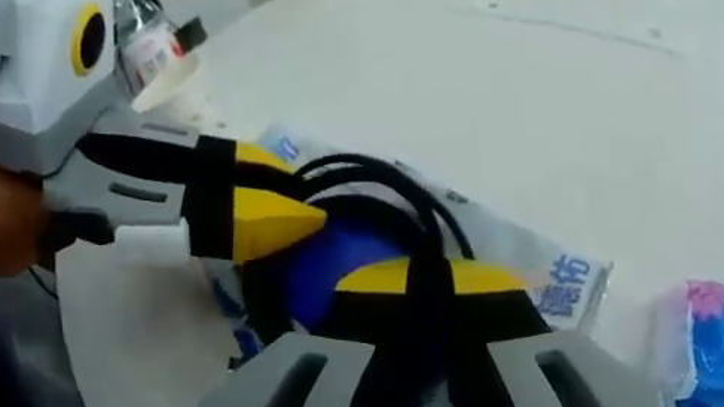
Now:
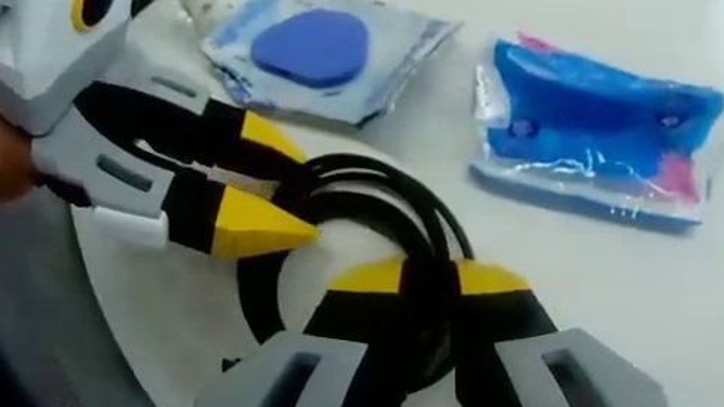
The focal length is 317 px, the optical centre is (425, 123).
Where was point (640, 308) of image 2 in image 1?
out of view
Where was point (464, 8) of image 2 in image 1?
[584, 193]
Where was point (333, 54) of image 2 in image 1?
hidden
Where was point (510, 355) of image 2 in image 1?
on the gripper
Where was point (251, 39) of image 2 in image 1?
hidden
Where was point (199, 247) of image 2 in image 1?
on the gripper
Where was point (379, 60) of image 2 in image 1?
hidden
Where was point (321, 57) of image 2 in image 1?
hidden
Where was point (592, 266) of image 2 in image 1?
out of view
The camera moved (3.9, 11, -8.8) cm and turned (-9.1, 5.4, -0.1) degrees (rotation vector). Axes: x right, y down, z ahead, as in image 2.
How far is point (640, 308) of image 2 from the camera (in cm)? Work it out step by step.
Same point in image 1: out of view, so can't triangulate
Depth ~ 9.8 cm
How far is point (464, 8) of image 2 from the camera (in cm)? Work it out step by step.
Same point in image 1: (584, 193)
Lens distortion: too large to triangulate
Depth ~ 25.3 cm
